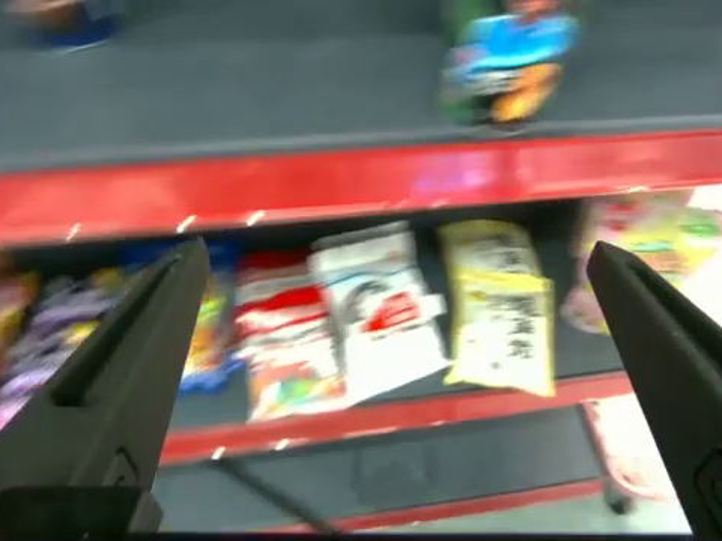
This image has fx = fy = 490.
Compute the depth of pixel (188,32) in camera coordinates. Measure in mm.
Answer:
398
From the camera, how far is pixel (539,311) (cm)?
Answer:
70
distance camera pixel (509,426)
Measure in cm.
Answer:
102
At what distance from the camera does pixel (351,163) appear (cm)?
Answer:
30
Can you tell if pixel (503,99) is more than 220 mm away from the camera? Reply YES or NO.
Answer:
YES.
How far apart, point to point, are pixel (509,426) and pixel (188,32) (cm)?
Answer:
93
